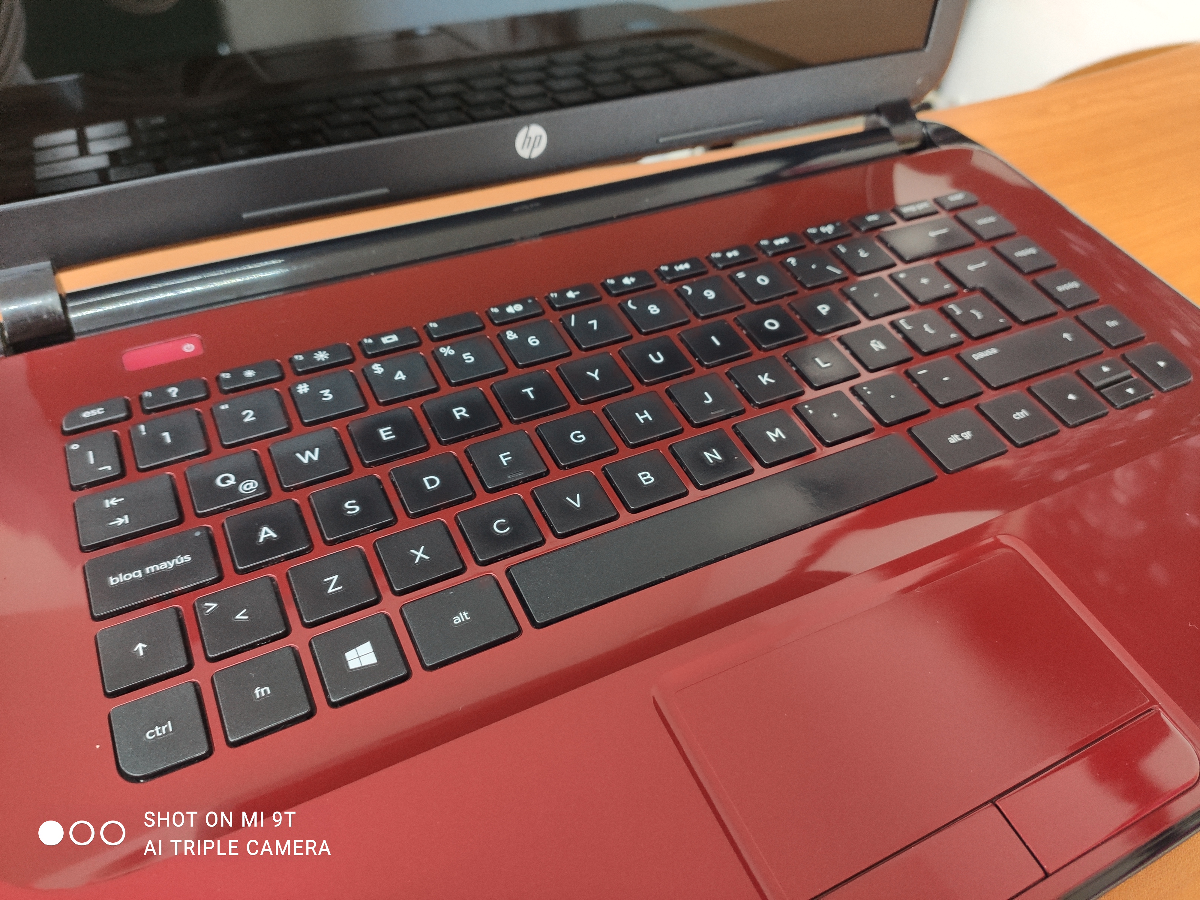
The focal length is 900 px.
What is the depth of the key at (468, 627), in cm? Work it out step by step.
Opposite edges: (412, 639), (507, 603)
Physical size ≈ 2.1 cm
Size in pixels = √((507 − 412)² + (639 − 603)²) = 102 px
Depth = focal length × physical size ÷ size in pixels = 900 × 2.1 ÷ 102 = 18.5 cm
